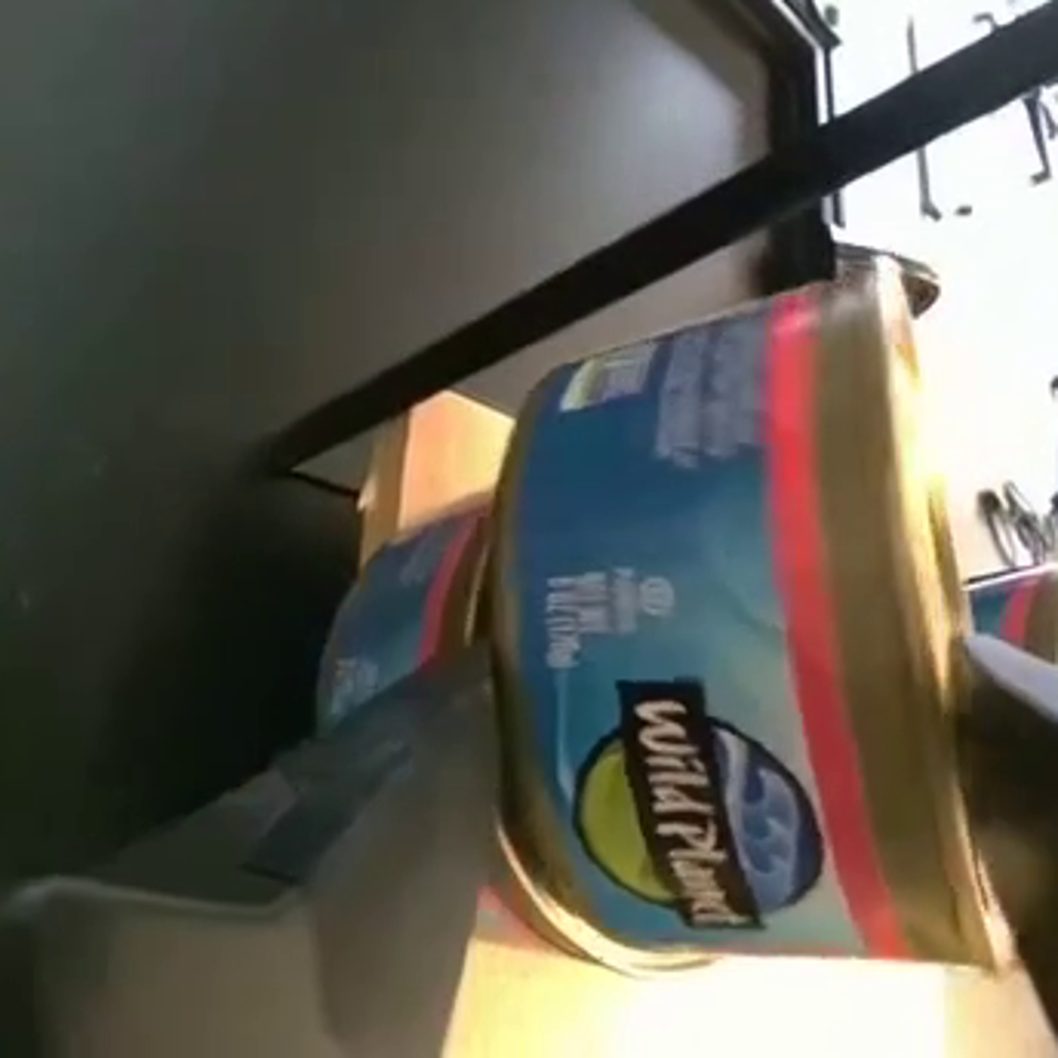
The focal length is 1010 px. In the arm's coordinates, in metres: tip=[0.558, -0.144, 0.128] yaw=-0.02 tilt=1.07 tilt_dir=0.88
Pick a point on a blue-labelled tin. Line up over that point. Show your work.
Blue-labelled tin: at (718, 659)
Spot straight below the gripper: (744, 677)
Offset right in the picture ≈ -0.012 m
Offset up in the picture ≈ -0.001 m
Picture right, in the arm's axes = (cos(yaw), sin(yaw)) = (cos(-0.02), sin(-0.02)) = (1.000, -0.020)
Picture up, in the arm's axes = (-sin(yaw), cos(yaw)) = (0.020, 1.000)
Move = offset right × picture right + offset up × picture up = -0.012 × (1.000, -0.020) + (-0.001) × (0.020, 1.000) = (-0.012, -0.001) m
Goal = tip + move = (0.558, -0.144) + (-0.012, -0.001) = (0.546, -0.145) m
Distance to move = √((-0.012)² + (-0.001)²) = 0.012 m
Lined up to begin with (within 0.02 m)? 0.012 < 0.02, so yes
